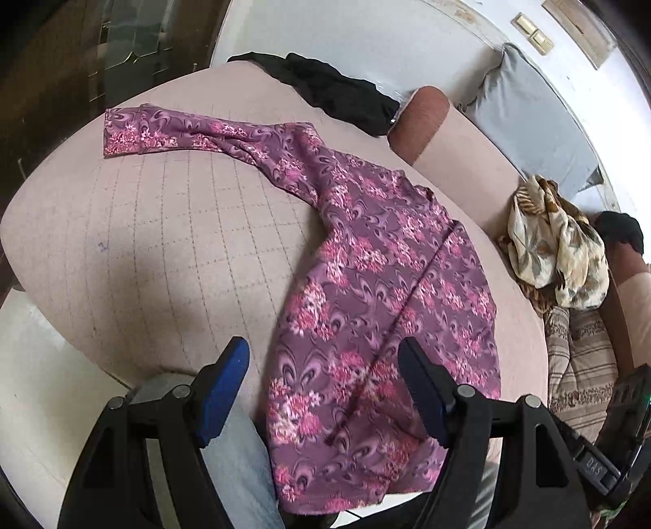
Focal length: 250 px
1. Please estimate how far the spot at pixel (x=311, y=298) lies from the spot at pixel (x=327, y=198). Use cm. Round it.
about 14 cm
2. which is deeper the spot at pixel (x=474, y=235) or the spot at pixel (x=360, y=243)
the spot at pixel (x=474, y=235)
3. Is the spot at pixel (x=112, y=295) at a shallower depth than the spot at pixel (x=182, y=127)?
yep
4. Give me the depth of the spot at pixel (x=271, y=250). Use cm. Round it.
about 28 cm
